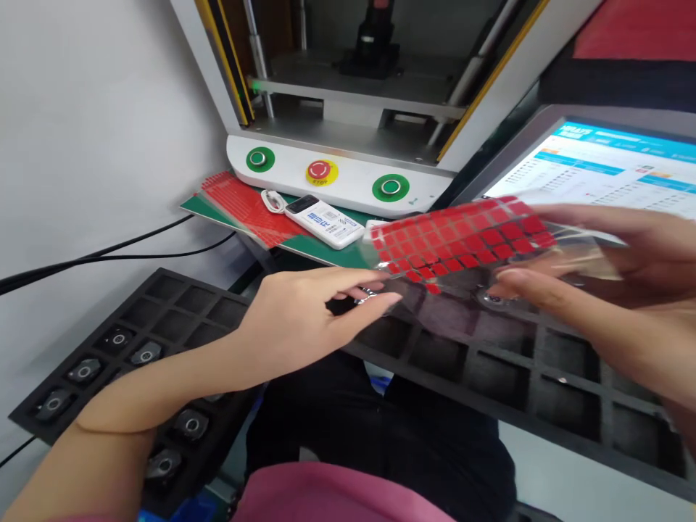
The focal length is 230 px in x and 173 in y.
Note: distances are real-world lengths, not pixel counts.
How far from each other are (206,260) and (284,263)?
0.796 ft

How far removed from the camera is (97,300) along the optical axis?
43.5 cm

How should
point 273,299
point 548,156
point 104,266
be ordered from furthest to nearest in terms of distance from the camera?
point 104,266, point 548,156, point 273,299

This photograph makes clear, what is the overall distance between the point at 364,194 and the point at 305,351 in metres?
0.356

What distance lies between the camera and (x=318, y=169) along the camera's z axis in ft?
1.252

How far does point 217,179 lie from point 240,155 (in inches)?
3.76

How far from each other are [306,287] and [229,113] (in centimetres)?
45.6

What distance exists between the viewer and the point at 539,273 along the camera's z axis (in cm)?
12.8

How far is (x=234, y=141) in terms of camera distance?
0.407m

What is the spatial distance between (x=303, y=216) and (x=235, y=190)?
0.600ft

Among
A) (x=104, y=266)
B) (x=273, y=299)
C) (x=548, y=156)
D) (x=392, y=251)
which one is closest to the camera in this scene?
(x=273, y=299)

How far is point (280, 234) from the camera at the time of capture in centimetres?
40.1

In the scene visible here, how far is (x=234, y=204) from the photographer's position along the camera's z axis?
42.5 cm

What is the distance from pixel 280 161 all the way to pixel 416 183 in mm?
243

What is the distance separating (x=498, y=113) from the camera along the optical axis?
11.36 inches

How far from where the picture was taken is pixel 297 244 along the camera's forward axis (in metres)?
0.393

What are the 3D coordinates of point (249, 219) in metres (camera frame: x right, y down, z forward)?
(-0.183, -0.104, 0.410)

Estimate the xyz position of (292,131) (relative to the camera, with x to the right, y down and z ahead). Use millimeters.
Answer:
(-101, -309, 409)

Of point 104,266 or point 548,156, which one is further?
point 104,266

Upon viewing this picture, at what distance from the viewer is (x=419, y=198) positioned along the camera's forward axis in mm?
401

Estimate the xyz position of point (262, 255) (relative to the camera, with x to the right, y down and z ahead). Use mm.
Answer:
(-283, -21, 731)

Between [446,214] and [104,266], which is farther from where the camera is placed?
[104,266]
